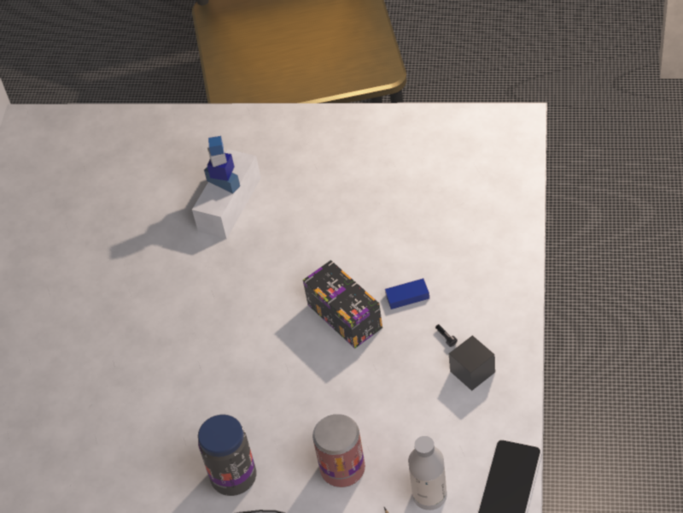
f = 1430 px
Which is further into the scene, the block at (472, 362) or the point at (70, 61)? The point at (70, 61).
Say the depth of the jar at (226, 455). (Unit: cm) ~221 centimetres.
Which has the lower depth value, the point at (143, 133) or the point at (481, 509)? The point at (481, 509).
Is the bottle at (427, 474) more than 300 centimetres from where the picture was taken? True or false? False.
Compare the depth of the point at (504, 493) and the point at (25, 304). Which is farther? The point at (25, 304).
At what distance from the camera does the point at (547, 473) appear? (Unit: cm) ~299 centimetres.
What is the distance between the camera and the point at (444, 498)? (Unit: cm) ~225 centimetres.
Please give distance of the bottle at (427, 474) from the jar at (226, 455). (Unit: cm) ~31 centimetres.
